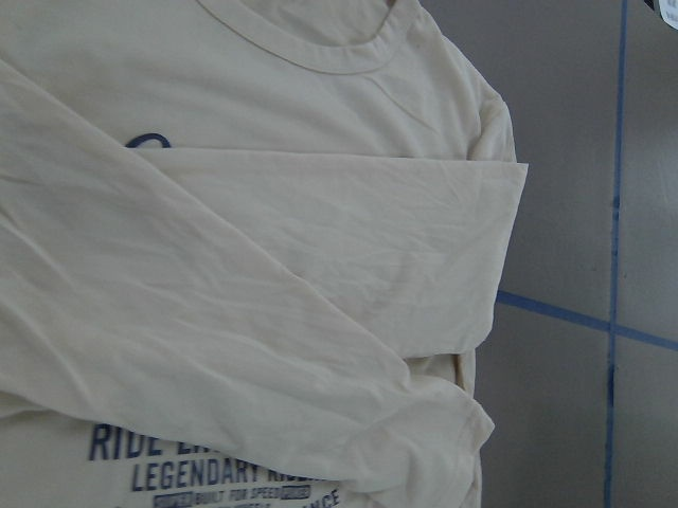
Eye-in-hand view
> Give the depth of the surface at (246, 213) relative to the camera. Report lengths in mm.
280 millimeters
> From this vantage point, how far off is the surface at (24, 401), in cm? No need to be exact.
21 centimeters
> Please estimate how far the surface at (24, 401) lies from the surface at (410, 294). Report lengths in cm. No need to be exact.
22 centimeters
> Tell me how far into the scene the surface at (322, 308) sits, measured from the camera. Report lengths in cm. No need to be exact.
29 centimeters
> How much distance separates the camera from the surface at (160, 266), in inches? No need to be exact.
10 inches
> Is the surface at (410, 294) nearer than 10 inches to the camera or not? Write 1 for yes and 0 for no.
0
